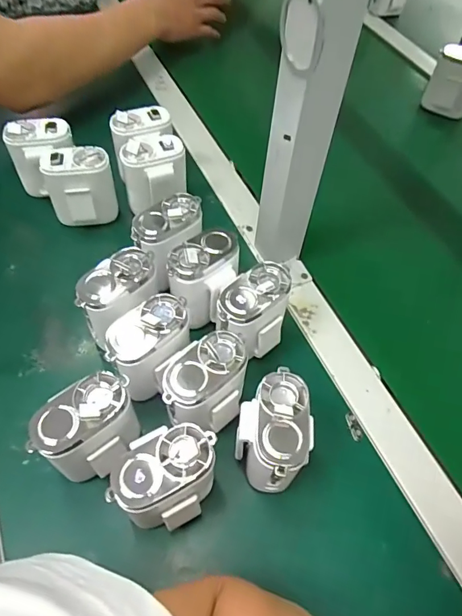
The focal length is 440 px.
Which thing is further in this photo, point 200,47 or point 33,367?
point 200,47

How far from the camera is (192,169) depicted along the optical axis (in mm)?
562

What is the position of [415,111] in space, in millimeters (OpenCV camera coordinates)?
(292, -312, 703)

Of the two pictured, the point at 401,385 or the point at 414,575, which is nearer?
the point at 414,575

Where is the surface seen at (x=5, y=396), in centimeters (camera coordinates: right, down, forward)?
(-19.8, 7.8, 39.0)

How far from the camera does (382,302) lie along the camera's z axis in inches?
20.08

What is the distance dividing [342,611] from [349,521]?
0.059 m

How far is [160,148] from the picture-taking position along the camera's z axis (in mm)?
466

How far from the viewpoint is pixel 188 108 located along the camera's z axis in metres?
0.641

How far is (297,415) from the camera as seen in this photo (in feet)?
0.998

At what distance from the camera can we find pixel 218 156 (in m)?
0.579

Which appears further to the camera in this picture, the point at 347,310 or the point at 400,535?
the point at 347,310

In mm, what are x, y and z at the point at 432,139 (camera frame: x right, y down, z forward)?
(321, -268, 706)

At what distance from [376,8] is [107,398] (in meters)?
0.894

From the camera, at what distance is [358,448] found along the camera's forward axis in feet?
1.234

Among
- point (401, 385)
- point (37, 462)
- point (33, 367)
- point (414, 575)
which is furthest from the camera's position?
point (401, 385)

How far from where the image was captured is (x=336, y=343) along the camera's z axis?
0.434 metres

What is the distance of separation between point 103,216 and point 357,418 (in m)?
0.333

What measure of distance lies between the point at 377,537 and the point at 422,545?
1.31 inches

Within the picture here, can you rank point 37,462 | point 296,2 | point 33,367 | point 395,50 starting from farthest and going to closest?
point 395,50 > point 33,367 > point 37,462 > point 296,2

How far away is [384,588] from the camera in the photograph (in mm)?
324

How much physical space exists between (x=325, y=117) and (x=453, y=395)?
1.068 ft

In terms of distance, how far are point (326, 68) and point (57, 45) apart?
15.60 inches
